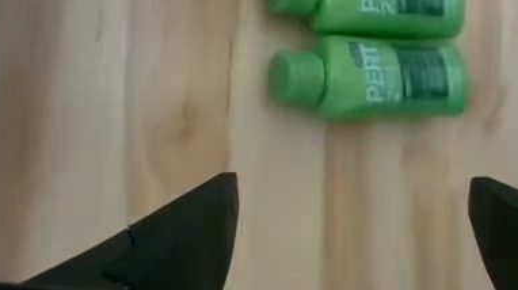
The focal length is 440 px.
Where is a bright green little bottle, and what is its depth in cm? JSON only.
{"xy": [355, 79], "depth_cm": 18.2}
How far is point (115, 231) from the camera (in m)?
0.16
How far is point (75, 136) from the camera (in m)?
0.15
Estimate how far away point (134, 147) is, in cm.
16.2
